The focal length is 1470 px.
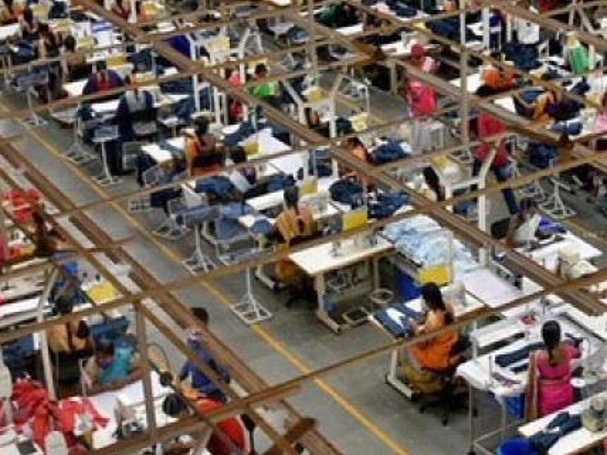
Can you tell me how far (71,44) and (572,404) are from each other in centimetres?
1079

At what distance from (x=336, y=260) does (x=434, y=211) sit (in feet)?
18.1

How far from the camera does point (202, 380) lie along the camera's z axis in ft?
44.8

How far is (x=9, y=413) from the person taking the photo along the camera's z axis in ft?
43.6

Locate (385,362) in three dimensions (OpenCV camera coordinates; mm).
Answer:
(871, 1438, 15706)

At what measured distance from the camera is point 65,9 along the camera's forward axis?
2458 cm

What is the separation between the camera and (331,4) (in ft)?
76.5

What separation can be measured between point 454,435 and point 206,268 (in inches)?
188

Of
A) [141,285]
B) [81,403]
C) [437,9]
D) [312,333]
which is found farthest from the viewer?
[437,9]

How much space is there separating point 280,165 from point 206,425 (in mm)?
10358

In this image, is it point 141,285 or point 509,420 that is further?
point 509,420

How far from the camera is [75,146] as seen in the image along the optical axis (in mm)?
22051

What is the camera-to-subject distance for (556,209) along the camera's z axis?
18644mm

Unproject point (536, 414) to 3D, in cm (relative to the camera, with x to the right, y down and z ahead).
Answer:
(214, 172, 1340)

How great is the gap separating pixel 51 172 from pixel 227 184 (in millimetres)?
4328

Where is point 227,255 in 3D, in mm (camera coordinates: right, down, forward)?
(-932, 349, 18303)

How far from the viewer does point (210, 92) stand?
20631mm

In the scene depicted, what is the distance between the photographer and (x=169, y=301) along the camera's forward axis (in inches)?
401

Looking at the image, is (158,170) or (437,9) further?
(437,9)

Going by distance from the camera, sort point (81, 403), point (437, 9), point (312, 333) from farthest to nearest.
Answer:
1. point (437, 9)
2. point (312, 333)
3. point (81, 403)

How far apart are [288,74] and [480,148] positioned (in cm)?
337

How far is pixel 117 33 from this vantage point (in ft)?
75.9

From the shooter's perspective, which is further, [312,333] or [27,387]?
[312,333]
